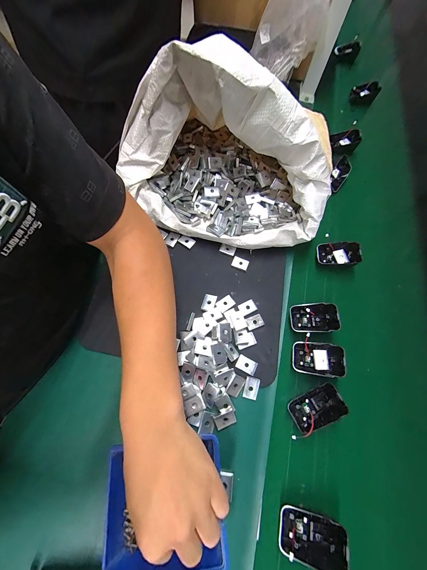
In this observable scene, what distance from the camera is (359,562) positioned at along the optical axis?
1.785 ft

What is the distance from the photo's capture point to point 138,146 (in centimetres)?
36.1

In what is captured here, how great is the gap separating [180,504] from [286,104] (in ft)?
1.534

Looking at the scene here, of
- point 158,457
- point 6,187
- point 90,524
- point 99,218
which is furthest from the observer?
point 90,524

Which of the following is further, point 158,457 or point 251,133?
point 251,133

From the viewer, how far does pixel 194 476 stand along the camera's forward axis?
0.638 ft

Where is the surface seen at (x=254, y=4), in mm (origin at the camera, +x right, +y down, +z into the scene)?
(95, -647, 517)

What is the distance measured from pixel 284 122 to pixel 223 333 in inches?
12.23

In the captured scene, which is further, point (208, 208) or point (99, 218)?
point (208, 208)

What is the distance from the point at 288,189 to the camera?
1.416ft

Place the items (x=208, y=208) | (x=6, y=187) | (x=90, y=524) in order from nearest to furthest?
1. (x=6, y=187)
2. (x=90, y=524)
3. (x=208, y=208)

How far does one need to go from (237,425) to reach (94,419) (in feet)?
0.642

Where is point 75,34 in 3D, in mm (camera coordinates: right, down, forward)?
(-223, -405, 362)

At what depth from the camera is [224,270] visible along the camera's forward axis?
393mm

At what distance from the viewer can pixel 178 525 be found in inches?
6.96

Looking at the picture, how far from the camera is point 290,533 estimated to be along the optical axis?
26.2 centimetres

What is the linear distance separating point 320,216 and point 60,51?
518mm

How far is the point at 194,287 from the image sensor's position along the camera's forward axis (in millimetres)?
372

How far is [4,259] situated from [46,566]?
13.13 inches

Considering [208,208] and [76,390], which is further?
[208,208]

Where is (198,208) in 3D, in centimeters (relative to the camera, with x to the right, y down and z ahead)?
(-2.9, -14.5, 42.6)

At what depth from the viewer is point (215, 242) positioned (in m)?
0.406

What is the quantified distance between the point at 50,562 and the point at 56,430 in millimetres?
127
